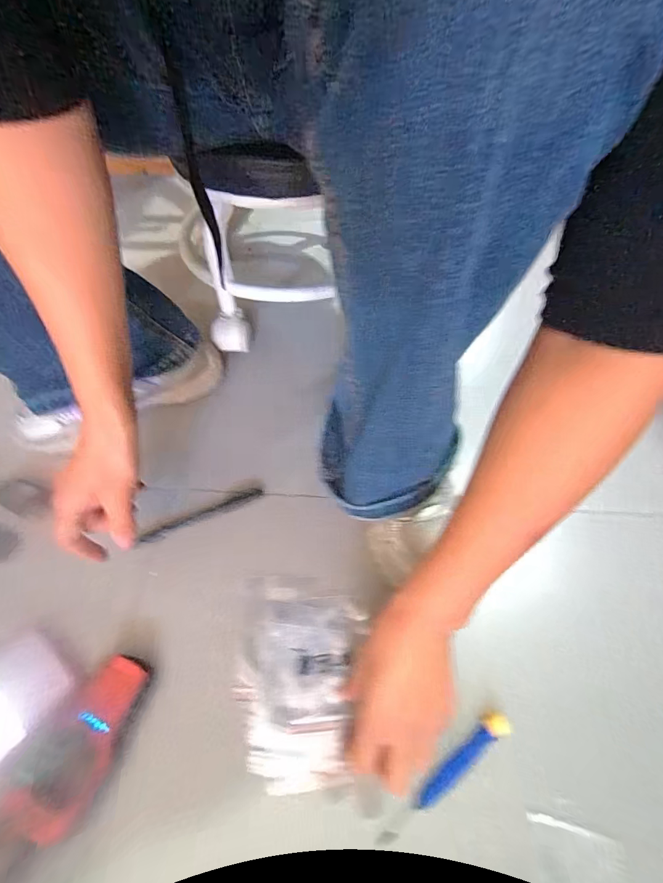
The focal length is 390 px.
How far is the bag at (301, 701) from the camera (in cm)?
34.1
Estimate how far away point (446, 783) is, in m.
0.28
